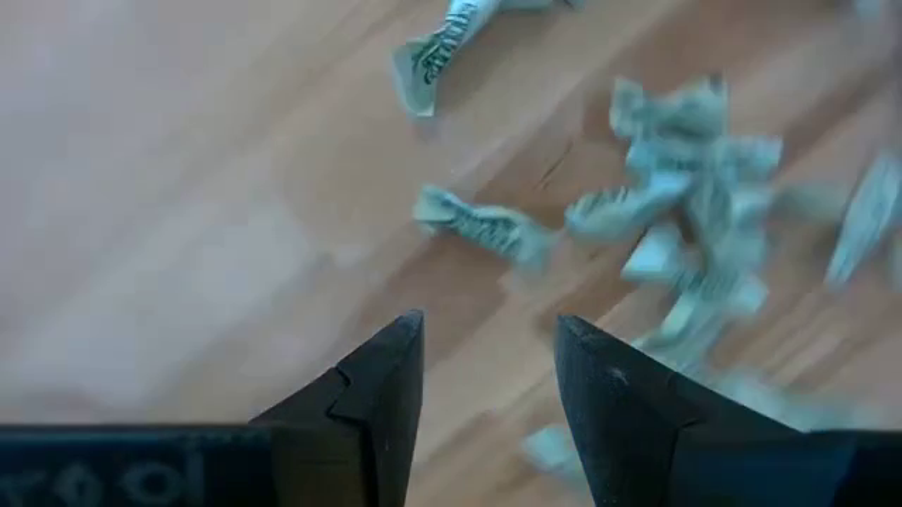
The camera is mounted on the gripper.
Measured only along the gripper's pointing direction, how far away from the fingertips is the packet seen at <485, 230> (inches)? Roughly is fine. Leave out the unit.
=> 3
